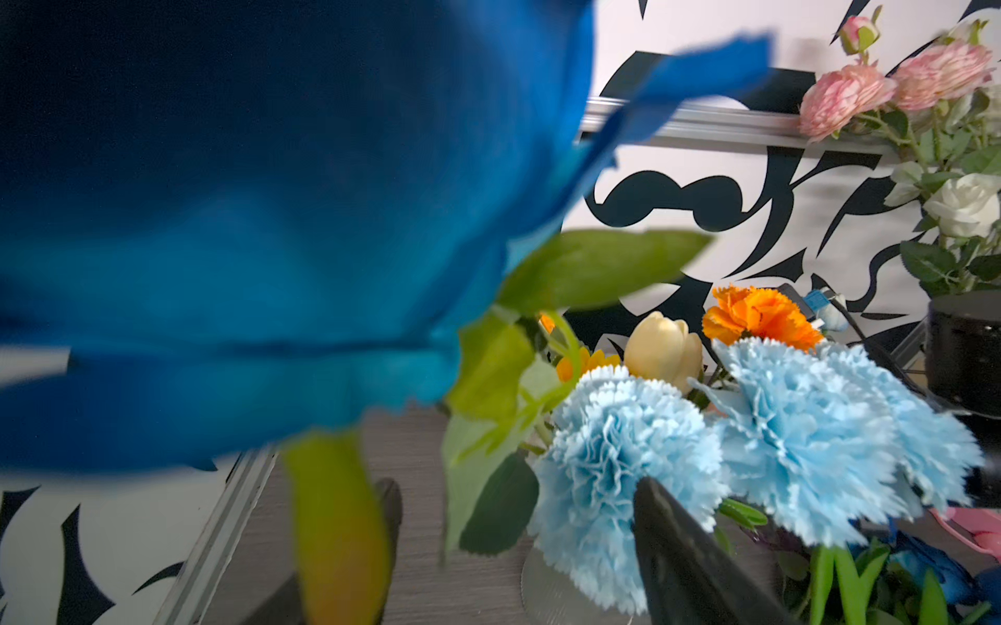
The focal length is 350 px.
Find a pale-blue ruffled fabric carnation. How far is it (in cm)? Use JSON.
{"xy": [631, 433], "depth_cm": 11.7}
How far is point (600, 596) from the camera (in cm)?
10.7
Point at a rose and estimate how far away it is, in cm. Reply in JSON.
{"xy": [853, 89], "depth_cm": 34.6}
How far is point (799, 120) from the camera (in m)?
0.402
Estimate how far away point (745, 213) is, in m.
0.517
